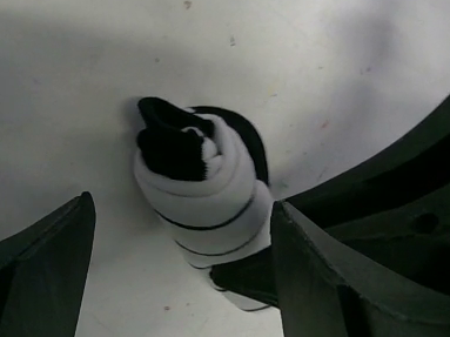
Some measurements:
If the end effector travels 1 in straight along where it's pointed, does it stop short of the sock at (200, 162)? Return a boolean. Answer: False
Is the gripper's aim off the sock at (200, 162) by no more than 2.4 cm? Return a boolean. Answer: True
